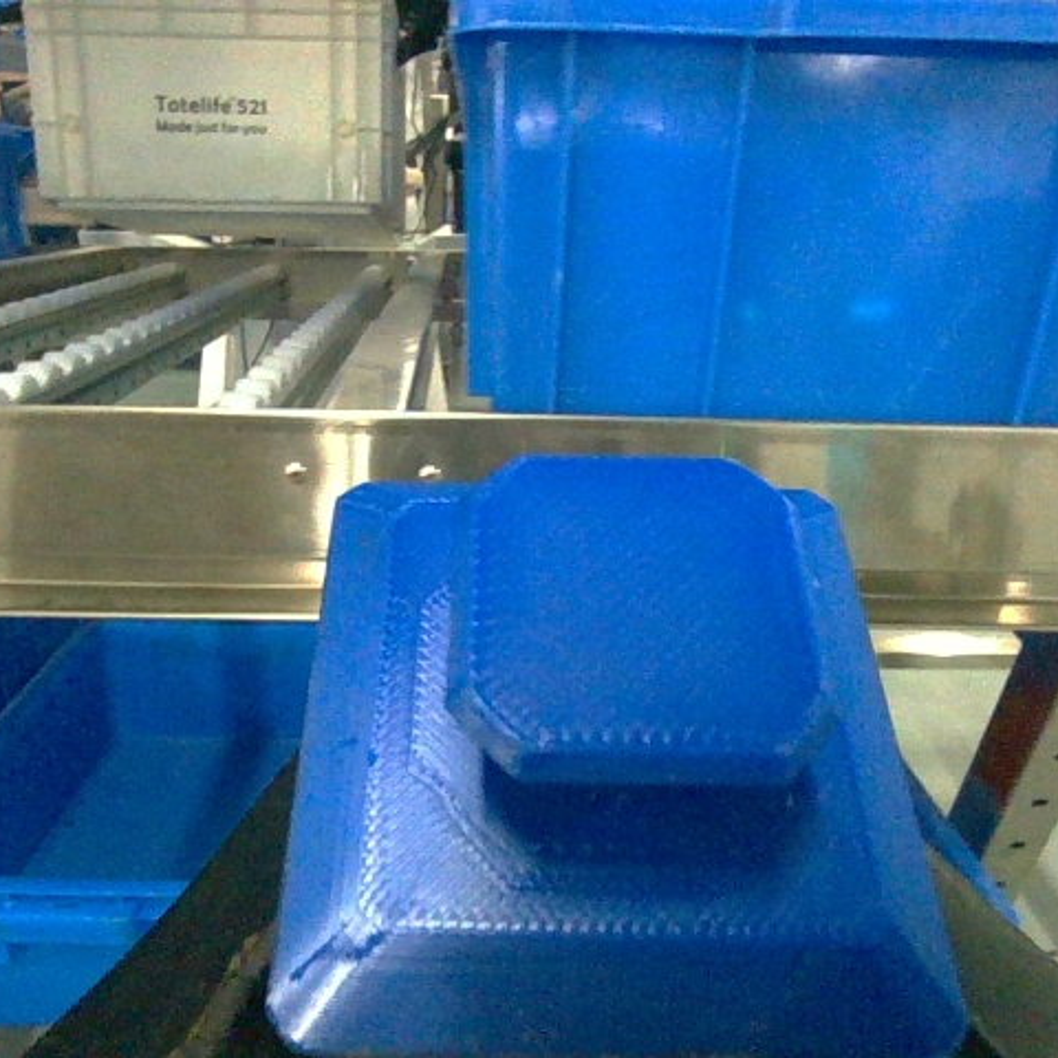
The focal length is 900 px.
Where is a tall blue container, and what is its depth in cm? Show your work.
Location: (602, 821)
Opposite edges: (302, 755), (897, 759)
Size in pixels = √((897 - 302)² + (759 - 755)²) = 595 px
True size ≈ 4.4 cm
Depth = focal length · true size / size in pixels = 900 · 4.4 / 595 = 6.7 cm
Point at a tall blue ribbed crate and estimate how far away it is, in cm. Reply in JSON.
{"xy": [867, 210], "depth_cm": 34.2}
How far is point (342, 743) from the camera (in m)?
0.063
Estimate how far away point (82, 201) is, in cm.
98.4
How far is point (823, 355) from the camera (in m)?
0.367
